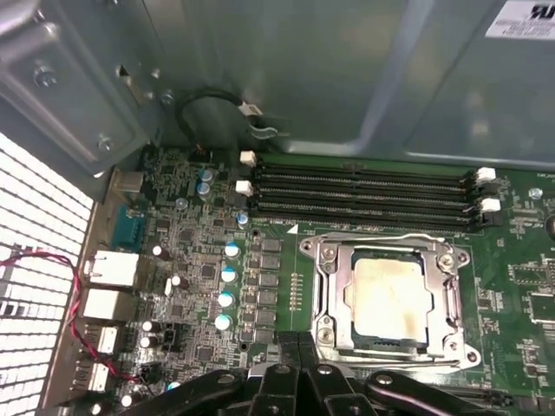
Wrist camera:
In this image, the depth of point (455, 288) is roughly 0.20 m.
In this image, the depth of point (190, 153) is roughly 0.23 m.
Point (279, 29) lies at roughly 0.14 m from the camera.
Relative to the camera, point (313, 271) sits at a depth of 0.20 m.
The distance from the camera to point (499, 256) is 0.21 m.
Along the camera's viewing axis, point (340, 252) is 0.20 m out.
